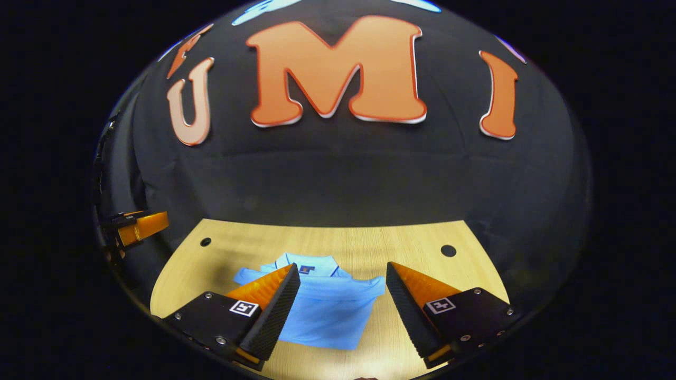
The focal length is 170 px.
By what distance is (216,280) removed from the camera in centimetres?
33.1

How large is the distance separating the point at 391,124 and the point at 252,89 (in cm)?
30.9

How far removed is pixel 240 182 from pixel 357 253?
1.356ft

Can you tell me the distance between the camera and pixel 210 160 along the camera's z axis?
1.246 feet

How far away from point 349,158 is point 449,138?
0.244 meters

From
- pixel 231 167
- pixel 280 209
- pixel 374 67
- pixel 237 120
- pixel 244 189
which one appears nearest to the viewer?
pixel 374 67

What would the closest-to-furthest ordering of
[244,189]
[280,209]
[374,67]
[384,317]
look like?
[374,67], [384,317], [244,189], [280,209]

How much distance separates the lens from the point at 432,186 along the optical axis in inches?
16.03

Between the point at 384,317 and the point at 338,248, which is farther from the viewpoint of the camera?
the point at 338,248

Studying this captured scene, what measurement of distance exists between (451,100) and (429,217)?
417 millimetres

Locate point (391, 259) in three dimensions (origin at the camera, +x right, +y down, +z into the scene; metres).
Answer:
(0.144, 0.205, 0.418)

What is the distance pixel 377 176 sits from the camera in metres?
0.398

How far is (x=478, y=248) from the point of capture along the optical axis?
1.268 feet

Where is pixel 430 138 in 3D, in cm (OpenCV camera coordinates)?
(20.2, -14.2, 31.8)

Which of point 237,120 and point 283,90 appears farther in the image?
point 237,120

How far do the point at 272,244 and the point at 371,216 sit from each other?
33.2 centimetres

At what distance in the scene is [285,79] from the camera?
0.246 metres

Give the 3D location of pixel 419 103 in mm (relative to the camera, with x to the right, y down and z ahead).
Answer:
(161, -206, 267)

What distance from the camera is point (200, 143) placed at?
0.340m

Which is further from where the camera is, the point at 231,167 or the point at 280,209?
the point at 280,209

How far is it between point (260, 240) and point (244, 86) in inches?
20.23

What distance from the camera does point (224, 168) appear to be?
1.312ft

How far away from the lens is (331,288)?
34.1cm
